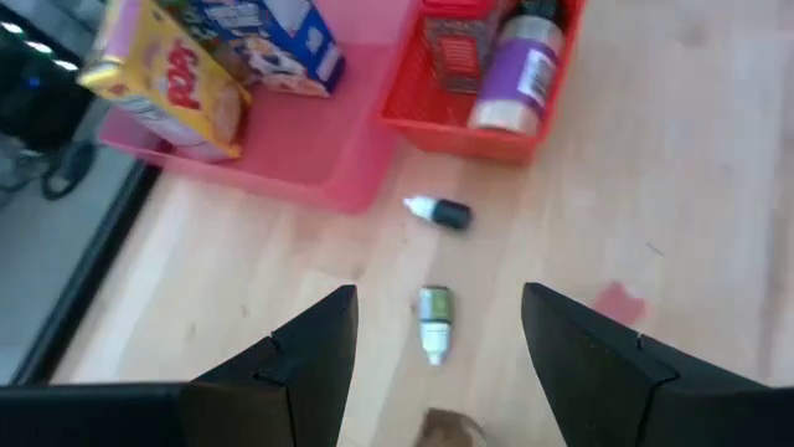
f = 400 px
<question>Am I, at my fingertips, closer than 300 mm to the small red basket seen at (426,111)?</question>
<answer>Yes.</answer>
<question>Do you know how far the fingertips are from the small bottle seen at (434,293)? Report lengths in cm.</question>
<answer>15.1 cm in a straight line.</answer>
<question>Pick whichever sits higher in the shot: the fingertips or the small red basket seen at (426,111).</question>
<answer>The small red basket seen at (426,111) is higher in the shot.</answer>
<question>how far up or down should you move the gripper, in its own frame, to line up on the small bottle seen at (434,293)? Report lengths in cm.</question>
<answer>The up/down move of the end effector in its own frame that lines it up with the small bottle seen at (434,293) is 7.3 cm down.</answer>
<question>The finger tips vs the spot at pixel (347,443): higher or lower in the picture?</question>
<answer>The finger tips are higher in the picture.</answer>
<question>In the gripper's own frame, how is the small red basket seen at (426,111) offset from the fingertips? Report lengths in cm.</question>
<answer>It's 1.0 cm to the right, 3.3 cm up and 23.4 cm forward in the gripper's frame.</answer>
